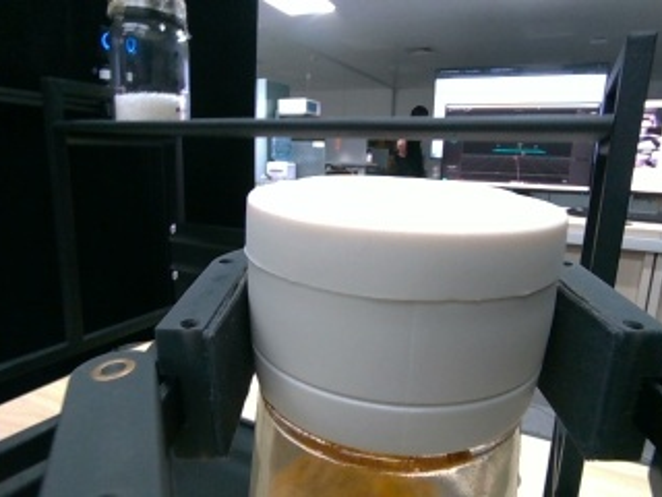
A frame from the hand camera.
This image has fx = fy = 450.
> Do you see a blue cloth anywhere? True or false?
false
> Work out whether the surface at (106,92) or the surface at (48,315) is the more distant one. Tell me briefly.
The surface at (48,315) is more distant.
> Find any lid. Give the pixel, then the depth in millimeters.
(406,301), 63 millimeters
